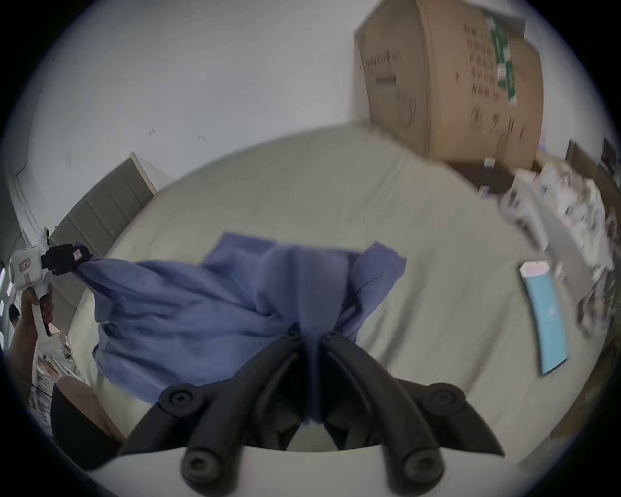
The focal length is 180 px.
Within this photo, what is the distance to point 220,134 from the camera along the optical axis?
84.0 cm

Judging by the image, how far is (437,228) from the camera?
24.4 centimetres

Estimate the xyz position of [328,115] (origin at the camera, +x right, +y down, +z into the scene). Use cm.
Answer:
(9.6, -69.1, 78.8)

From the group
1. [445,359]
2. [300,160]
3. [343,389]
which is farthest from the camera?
[300,160]

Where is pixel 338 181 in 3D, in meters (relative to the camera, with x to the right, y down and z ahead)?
(0.062, -0.148, 0.386)

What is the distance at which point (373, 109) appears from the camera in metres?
0.737

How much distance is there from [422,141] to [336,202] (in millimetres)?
362

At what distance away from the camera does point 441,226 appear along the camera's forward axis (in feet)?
0.803

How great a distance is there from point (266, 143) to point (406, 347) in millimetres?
986

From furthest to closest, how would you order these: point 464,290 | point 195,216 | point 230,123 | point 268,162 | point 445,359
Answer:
point 230,123
point 268,162
point 195,216
point 464,290
point 445,359

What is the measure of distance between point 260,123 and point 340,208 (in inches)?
33.16

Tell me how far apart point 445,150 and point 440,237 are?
30.1 cm

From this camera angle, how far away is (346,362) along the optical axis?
67 millimetres

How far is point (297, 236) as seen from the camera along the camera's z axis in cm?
29.5

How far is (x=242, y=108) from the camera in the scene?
0.745 m

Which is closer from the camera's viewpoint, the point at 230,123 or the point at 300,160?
the point at 300,160

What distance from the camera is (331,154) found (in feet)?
1.685

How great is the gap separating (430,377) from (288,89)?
3.606ft

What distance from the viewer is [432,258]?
0.214 meters

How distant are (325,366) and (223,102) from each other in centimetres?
115.2

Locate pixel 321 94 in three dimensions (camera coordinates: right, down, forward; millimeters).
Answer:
(58, -768, 705)

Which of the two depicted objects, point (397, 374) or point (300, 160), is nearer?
point (397, 374)

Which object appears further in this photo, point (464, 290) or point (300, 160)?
point (300, 160)
